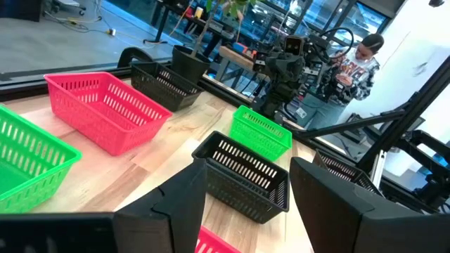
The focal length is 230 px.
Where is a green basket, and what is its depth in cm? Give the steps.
Position in the image: (256, 132)
Endpoints: (233, 118), (287, 150)
Span in the image = sqrt((287 - 233)**2 + (150 - 118)**2) = 63 px
True span ~ 14.1 cm
Distance = focal length * true span / span in the image = 230 * 14.1 / 63 = 51.5 cm
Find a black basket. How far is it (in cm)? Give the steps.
Position in the image: (246, 190)
Endpoints: (194, 151), (288, 206)
Span in the image = sqrt((288 - 194)**2 + (206 - 151)**2) = 109 px
True span ~ 16.5 cm
Distance = focal length * true span / span in the image = 230 * 16.5 / 109 = 34.8 cm
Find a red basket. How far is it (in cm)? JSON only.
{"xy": [110, 97], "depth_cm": 41.8}
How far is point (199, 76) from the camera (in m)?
0.70
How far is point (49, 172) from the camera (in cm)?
19.4
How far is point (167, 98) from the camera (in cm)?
52.2
